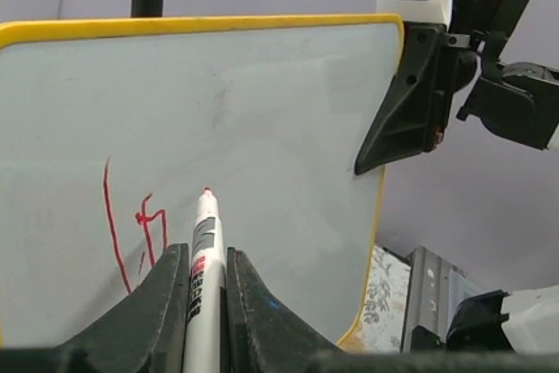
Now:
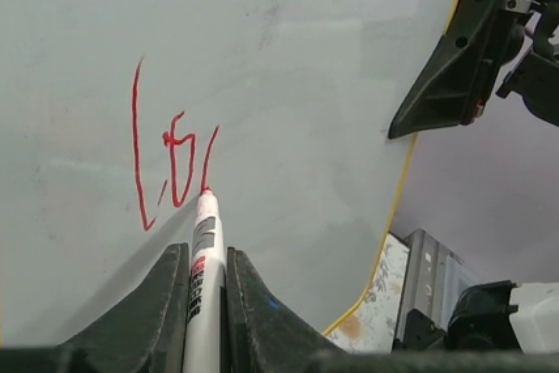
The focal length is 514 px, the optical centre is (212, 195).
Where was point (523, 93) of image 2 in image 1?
[480, 115]
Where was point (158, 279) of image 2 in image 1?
on the gripper
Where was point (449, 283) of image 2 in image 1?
[454, 297]
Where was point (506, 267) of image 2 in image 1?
[509, 275]
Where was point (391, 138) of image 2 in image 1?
[358, 174]
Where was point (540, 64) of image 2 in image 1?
[489, 88]
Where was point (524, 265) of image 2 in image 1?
[527, 272]
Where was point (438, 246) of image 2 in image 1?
[440, 262]
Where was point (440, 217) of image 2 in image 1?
[439, 233]
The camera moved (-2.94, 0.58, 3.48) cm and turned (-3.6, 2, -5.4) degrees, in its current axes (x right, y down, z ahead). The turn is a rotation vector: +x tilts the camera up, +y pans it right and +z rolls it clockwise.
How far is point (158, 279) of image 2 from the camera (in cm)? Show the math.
In image 1: it moves with the camera, so can't triangulate
Depth by eye ~ 11.3 cm
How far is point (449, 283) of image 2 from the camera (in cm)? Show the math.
In image 1: (454, 297)
Lens distortion: small
With the camera's turn undone = (454, 297) rotated by (3.6, -2, 5.4) degrees = (421, 283)
Disparity in x = 421 - 449 = -28 px
Pixels from centre = 421 - 212 = 209 px
Depth = (focal length * move right - pixels from centre * move ahead) / disparity = (514 * (-2.94) - 209 * 3.48) / (-28) = (-1511.16 - 727.32) / (-28) = -2238.48 / (-28) = 79.9 cm
